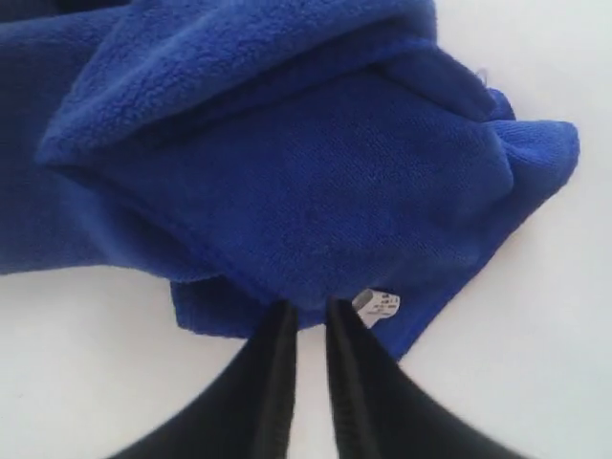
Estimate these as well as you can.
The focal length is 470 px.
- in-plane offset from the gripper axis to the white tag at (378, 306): 0.030 m right, 0.037 m down
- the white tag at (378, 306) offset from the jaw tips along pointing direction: 0.072 m
